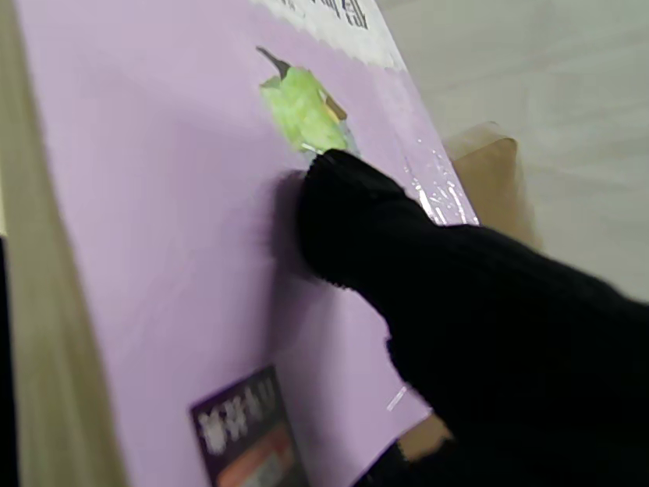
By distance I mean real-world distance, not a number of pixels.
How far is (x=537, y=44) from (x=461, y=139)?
5.93 inches

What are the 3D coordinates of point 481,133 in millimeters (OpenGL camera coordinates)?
(186, 133, -530)

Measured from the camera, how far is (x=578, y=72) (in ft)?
1.685

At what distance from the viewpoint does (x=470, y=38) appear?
0.582m

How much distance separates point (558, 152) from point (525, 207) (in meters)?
0.072

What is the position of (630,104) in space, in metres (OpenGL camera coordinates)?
(0.324, 0.149, -0.484)

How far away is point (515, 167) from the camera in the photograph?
50.5 centimetres

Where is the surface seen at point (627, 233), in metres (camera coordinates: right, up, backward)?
(0.301, 0.010, -0.459)

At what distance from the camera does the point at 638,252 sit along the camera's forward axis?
45.4cm

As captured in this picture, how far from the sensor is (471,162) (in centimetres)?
52.3

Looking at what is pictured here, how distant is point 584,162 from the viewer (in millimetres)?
484

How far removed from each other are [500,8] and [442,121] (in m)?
0.180

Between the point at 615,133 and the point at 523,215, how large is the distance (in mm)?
126

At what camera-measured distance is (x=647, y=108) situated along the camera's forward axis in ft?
1.564

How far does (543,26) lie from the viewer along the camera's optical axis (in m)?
0.550

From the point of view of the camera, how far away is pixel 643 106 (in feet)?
1.571

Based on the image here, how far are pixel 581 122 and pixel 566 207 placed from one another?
0.328 ft
